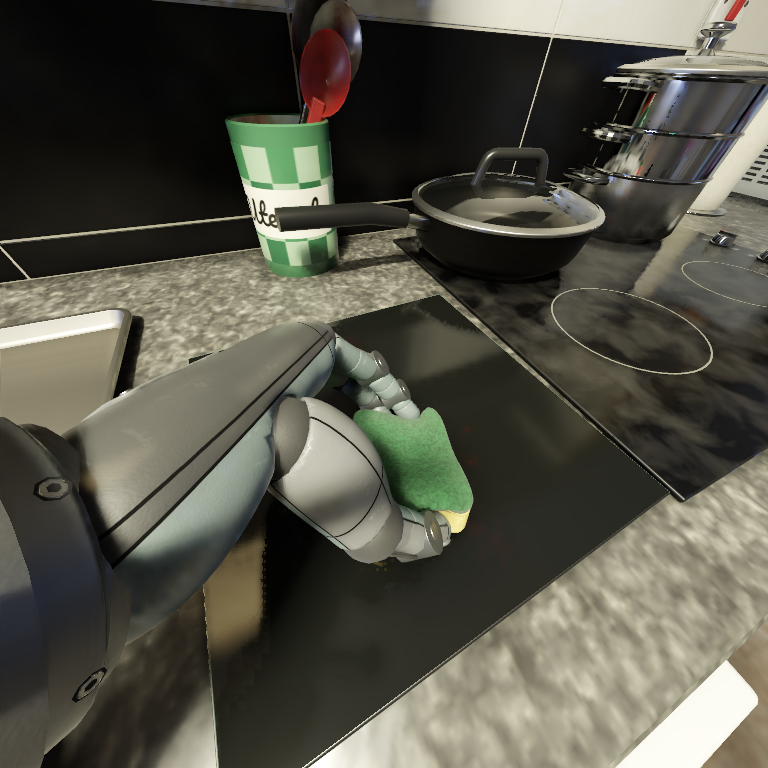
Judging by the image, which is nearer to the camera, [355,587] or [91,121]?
[355,587]

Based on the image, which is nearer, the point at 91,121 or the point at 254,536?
the point at 254,536

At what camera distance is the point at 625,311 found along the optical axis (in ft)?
1.222

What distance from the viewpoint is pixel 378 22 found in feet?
1.178

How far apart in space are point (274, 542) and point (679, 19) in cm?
98.2

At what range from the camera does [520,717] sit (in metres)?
0.139

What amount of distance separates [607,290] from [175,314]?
0.574 metres

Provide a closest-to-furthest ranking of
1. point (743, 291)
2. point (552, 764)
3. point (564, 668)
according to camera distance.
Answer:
1. point (552, 764)
2. point (564, 668)
3. point (743, 291)

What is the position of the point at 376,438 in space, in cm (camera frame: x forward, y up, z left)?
(19.6, -3.7, 0.5)

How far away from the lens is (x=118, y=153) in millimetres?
347

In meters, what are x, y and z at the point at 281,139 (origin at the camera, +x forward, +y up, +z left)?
(0.306, 0.260, 0.109)

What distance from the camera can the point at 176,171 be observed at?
377 mm

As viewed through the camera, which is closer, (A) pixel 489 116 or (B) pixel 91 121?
(B) pixel 91 121

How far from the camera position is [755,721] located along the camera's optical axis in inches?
29.27

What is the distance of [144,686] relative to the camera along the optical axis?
142 millimetres

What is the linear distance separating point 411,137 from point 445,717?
637mm

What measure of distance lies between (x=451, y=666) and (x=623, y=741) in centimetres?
8.1

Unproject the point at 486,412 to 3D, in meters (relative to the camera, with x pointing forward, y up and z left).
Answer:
(0.254, -0.025, -0.090)

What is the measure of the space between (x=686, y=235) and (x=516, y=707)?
2.651ft

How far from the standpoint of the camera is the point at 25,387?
26.6 cm

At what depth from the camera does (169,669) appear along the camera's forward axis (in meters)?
0.146

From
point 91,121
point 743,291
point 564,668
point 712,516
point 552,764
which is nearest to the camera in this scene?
point 552,764

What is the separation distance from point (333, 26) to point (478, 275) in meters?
0.315
